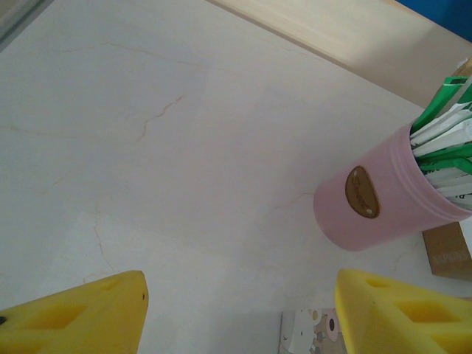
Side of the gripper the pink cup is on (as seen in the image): right
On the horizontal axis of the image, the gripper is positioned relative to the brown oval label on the left.
